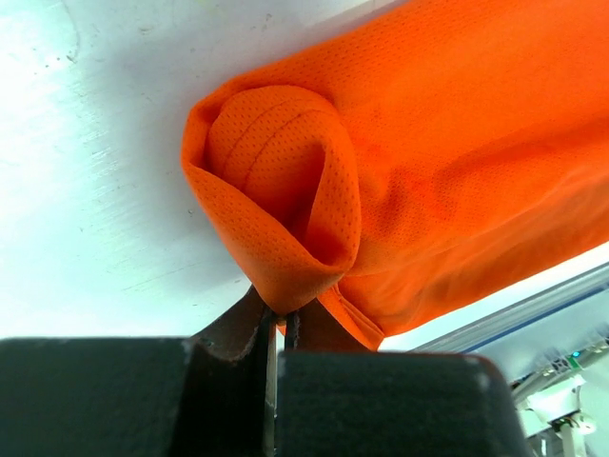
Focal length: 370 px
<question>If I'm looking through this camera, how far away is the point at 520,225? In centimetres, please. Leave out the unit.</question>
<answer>19.2</answer>
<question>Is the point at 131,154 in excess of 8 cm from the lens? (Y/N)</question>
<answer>Y</answer>
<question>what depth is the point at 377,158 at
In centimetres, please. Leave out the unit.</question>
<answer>12.0</answer>
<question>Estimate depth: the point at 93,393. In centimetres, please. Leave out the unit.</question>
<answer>3.1</answer>
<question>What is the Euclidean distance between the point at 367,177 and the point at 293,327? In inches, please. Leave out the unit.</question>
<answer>2.2</answer>
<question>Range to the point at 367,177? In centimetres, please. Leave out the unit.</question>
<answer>11.9</answer>
